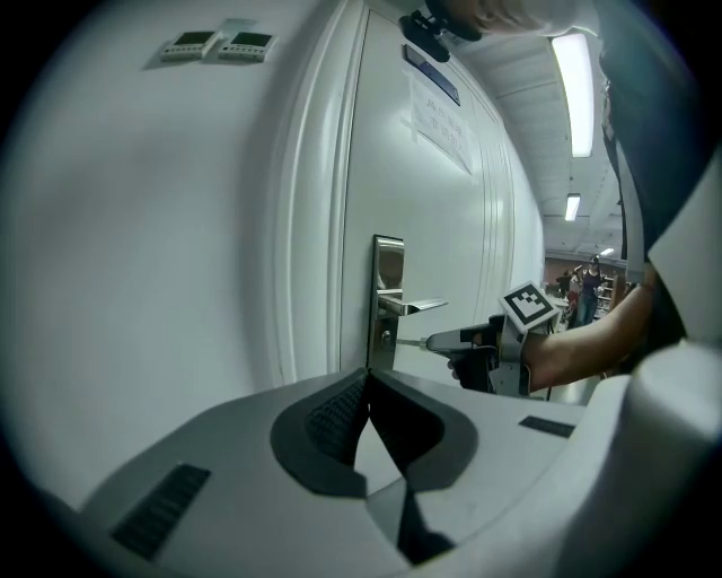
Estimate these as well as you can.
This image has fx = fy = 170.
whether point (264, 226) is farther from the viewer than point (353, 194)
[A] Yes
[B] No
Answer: B
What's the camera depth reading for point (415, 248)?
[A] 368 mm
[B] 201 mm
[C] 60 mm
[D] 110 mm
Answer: A
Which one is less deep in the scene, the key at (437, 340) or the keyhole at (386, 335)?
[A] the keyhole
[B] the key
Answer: B
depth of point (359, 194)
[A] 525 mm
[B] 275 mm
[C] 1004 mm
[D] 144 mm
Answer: B
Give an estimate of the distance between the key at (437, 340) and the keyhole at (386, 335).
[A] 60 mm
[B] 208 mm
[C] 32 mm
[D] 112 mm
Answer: D
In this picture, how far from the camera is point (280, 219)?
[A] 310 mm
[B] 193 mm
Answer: B
